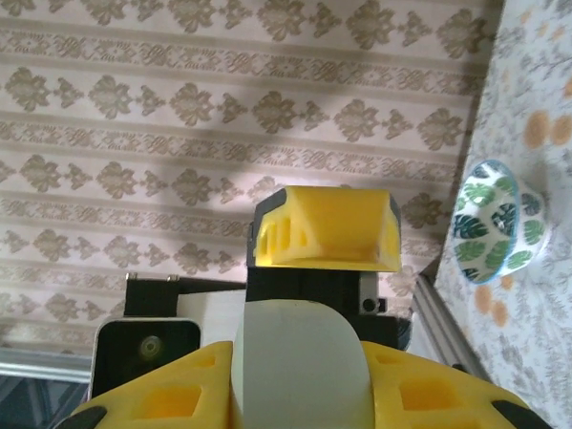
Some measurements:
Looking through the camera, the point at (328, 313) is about 0.086 metres away.
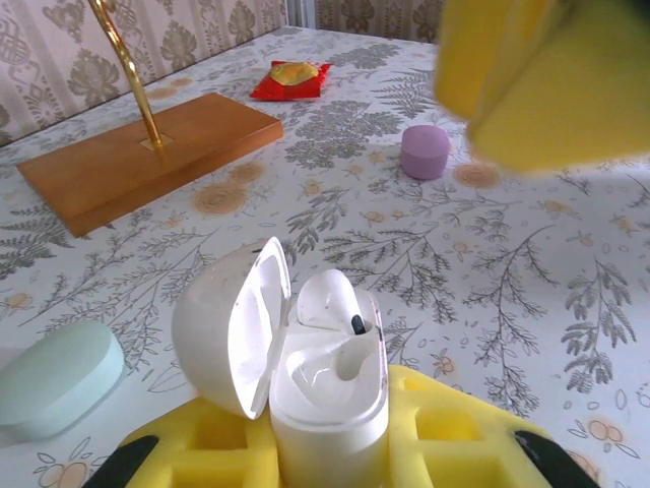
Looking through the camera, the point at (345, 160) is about 0.369 metres away.
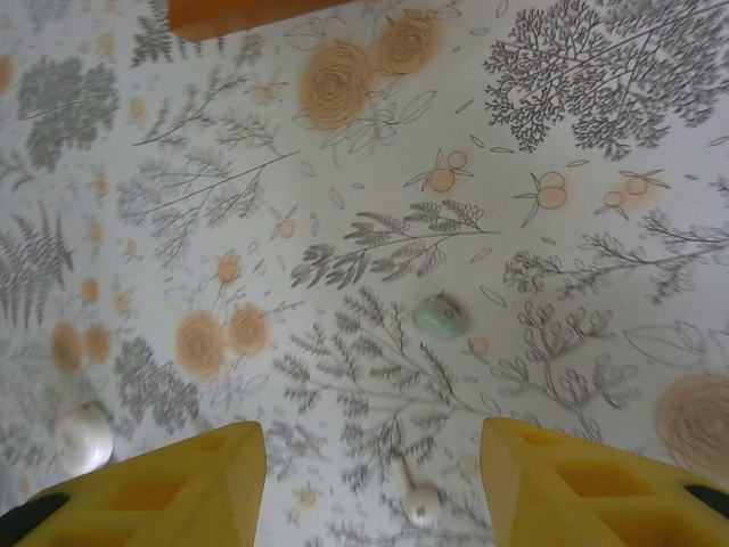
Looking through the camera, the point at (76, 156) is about 0.330 metres away.
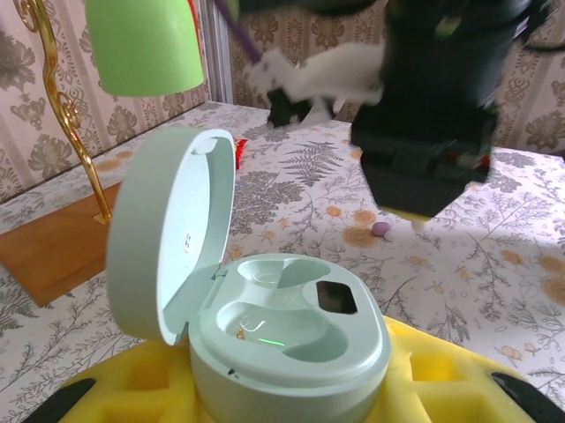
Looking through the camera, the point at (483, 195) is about 0.471 metres away.
